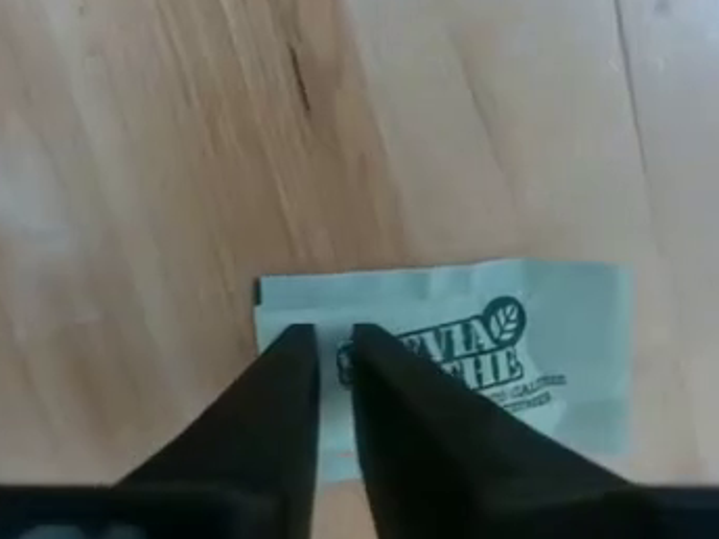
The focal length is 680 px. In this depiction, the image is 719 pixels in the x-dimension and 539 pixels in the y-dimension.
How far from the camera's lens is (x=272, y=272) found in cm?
9.6

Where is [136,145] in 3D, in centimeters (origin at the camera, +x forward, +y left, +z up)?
(8.7, 3.0, 1.7)

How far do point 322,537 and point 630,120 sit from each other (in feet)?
0.262

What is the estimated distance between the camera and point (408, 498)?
78 mm

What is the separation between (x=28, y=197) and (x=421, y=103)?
56mm

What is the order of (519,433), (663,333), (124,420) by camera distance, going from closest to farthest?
(519,433), (124,420), (663,333)

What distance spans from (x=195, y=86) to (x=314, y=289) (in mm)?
33

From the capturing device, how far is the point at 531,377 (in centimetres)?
10.7

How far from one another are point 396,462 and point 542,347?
3.6 centimetres

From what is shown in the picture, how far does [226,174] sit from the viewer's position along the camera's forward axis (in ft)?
0.300

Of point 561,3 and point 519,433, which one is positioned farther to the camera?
point 561,3

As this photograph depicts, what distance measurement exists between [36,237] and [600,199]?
8.3 cm

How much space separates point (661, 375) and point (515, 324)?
30mm

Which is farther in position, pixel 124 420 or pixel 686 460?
pixel 686 460

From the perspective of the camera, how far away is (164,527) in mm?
35

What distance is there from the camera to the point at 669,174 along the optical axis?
111mm

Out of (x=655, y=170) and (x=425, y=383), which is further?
(x=655, y=170)

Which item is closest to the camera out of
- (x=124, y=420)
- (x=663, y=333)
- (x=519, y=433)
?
(x=519, y=433)

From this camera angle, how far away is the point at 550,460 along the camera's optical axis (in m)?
0.067

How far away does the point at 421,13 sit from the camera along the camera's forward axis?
0.094 m

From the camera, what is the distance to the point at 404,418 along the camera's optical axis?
7.9 cm

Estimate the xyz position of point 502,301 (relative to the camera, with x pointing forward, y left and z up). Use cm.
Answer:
(10.5, -2.1, -0.5)

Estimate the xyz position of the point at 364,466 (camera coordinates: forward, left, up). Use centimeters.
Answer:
(9.9, 0.0, -2.8)
